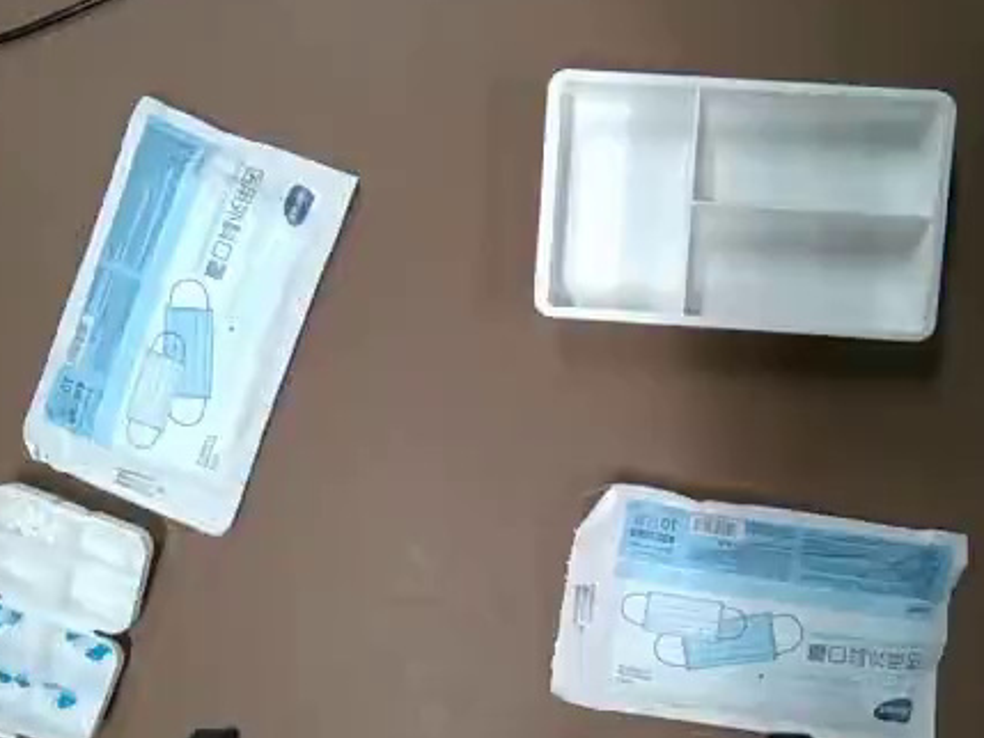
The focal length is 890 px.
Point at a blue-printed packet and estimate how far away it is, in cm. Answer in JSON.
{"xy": [219, 225], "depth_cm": 55.3}
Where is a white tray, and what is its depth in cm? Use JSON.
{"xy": [707, 202], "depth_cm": 54.2}
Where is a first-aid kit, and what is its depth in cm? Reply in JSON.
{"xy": [30, 663], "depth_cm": 57.7}
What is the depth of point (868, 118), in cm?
53.2
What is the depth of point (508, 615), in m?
0.571
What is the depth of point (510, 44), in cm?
54.8
